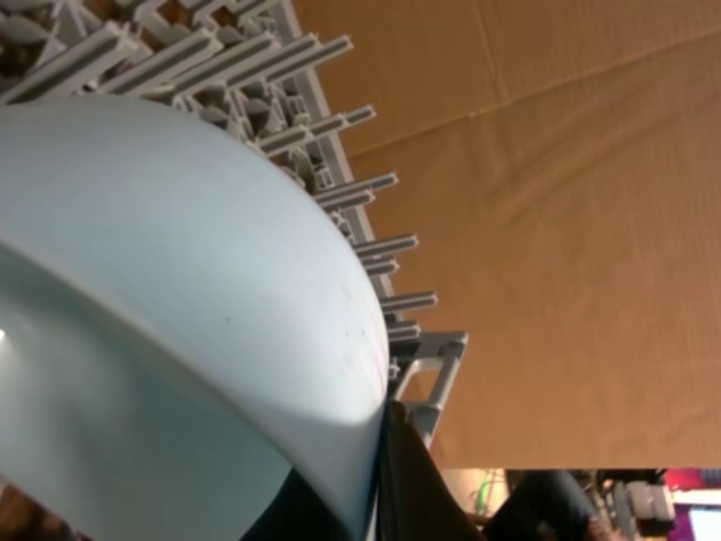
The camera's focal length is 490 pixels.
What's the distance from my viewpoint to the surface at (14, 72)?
21.2 cm.
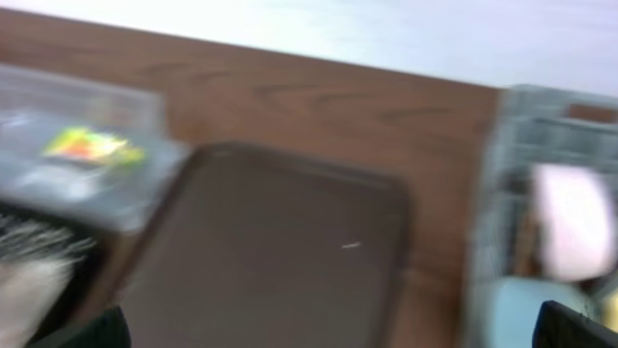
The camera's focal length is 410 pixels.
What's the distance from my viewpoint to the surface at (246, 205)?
51.0 cm.
